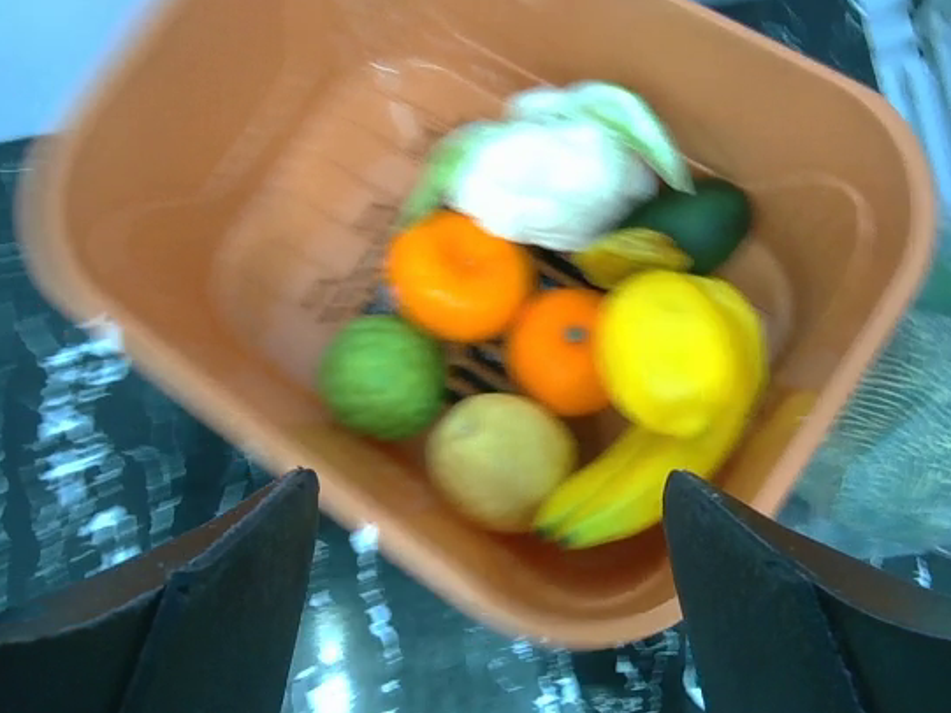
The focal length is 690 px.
Q: Which half of a mirrored copy of this photo contains the part of the orange bin near x=206, y=211, right or left?
A: right
Q: For a person standing where the camera is and facing the same way, which hand, right or left, is farther from the orange bin near x=206, y=211?
A: right
